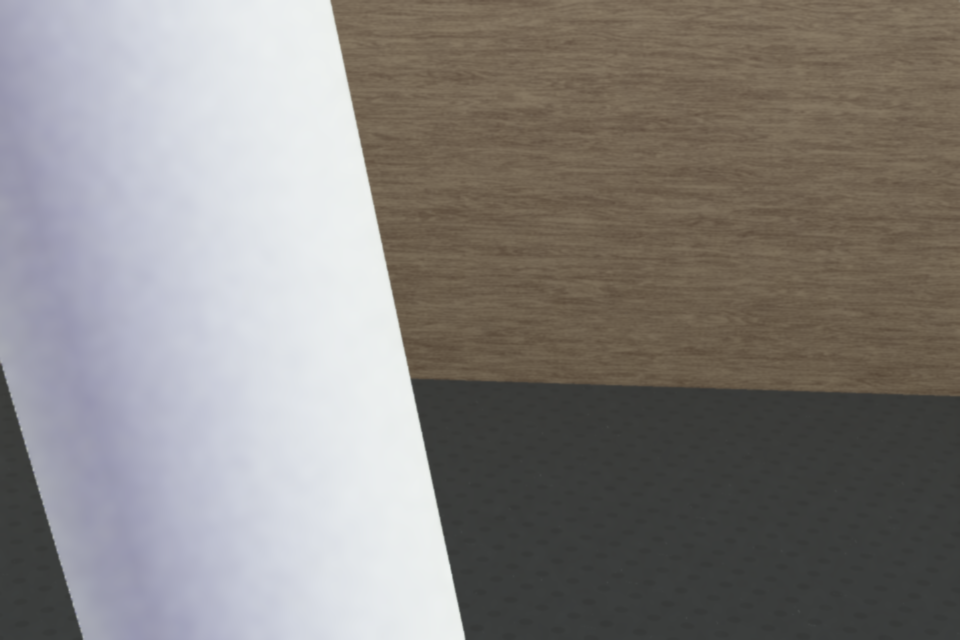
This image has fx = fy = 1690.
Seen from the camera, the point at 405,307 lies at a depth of 11 feet.
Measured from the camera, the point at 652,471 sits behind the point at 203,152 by 9 feet.
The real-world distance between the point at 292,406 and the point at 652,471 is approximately 9 feet.
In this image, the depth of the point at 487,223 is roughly 11 feet.
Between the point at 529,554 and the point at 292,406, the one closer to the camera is the point at 292,406.
